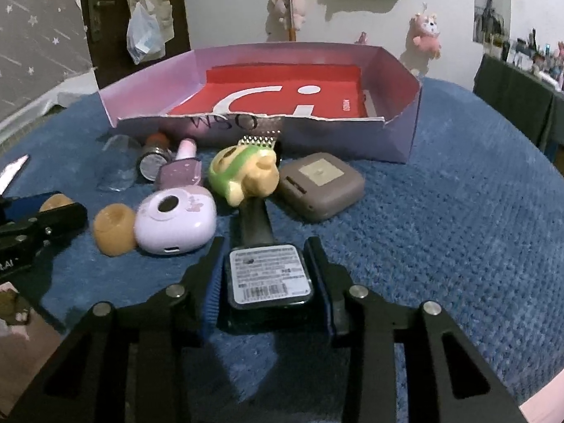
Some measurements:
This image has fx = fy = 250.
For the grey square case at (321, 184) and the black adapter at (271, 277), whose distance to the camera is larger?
The grey square case.
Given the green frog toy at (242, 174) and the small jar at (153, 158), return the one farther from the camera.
The small jar.
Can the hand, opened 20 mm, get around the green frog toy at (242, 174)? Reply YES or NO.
NO.
